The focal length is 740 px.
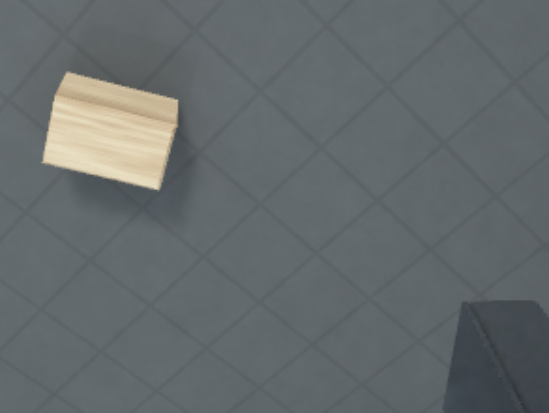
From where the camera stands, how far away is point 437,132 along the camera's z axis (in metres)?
0.267

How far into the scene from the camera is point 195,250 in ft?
0.917

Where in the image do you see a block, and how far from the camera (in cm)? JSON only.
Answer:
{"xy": [111, 130], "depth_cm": 22.7}

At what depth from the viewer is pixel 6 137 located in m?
0.251

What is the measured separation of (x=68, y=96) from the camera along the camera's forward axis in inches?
8.79

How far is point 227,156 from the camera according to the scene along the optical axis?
0.864ft

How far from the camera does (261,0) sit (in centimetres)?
24.0

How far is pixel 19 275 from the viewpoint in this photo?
277 millimetres

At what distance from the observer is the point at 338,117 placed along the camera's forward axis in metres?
0.261
